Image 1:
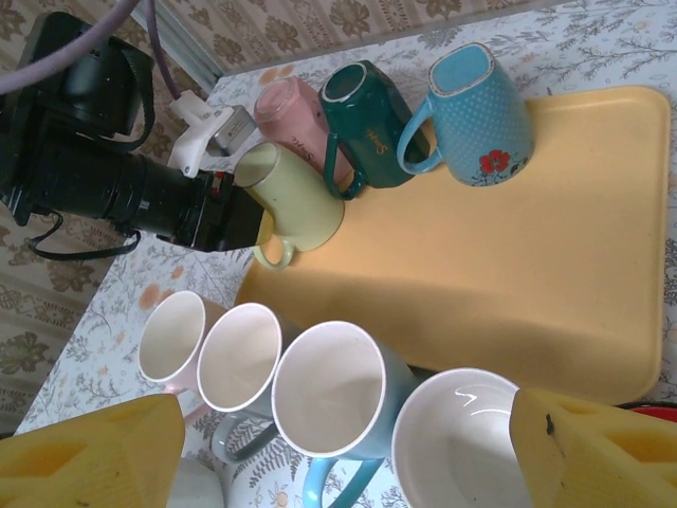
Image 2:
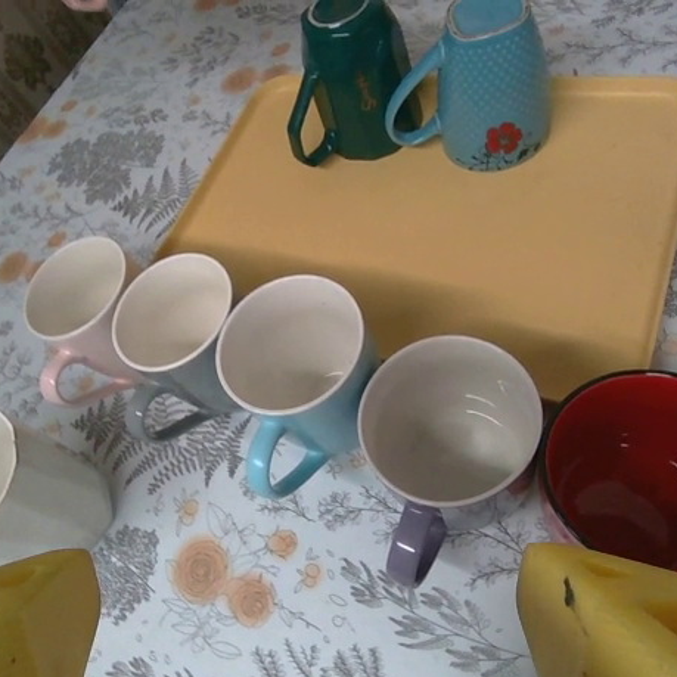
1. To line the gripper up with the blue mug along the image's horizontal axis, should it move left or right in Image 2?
Right.
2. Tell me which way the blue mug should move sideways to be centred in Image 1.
Left.
